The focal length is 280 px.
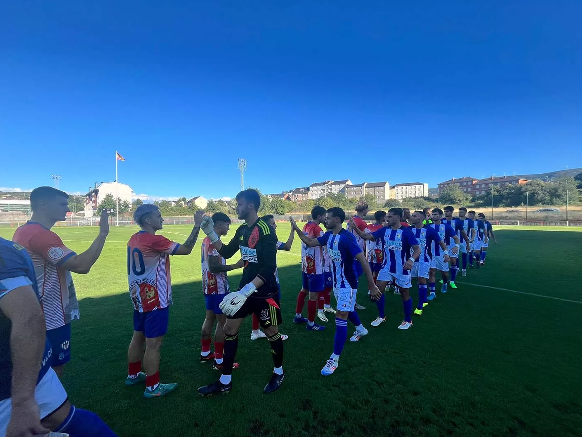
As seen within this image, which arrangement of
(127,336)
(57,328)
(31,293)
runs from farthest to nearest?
(127,336), (57,328), (31,293)

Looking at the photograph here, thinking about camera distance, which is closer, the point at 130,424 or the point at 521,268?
the point at 130,424

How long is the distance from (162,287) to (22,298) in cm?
212

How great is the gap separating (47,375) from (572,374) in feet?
19.7

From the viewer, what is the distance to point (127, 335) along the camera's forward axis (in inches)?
211

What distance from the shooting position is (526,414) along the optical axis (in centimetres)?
316

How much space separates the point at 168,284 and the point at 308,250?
321 centimetres

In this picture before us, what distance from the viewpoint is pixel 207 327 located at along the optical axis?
4.37m

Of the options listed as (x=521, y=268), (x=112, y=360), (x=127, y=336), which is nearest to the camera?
(x=112, y=360)

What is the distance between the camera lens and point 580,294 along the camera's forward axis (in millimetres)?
7859

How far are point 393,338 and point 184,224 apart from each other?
53.1m

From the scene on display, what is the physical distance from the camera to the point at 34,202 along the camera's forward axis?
8.41 feet

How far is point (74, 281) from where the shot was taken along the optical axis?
10404 millimetres

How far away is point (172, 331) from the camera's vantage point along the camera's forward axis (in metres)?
5.54

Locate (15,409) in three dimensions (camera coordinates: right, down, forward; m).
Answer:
(-1.39, 0.96, 1.37)

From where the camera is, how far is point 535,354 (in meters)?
4.55

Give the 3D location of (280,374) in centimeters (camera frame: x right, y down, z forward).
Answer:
(-15, 207, 369)

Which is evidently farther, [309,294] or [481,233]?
[481,233]

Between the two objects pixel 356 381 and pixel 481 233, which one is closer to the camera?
pixel 356 381

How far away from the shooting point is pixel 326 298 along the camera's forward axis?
7015mm

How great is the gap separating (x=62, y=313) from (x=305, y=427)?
273 centimetres

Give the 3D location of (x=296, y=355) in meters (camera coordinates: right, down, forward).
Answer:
(0.09, 2.24, 4.57)

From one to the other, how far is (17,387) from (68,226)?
57470mm
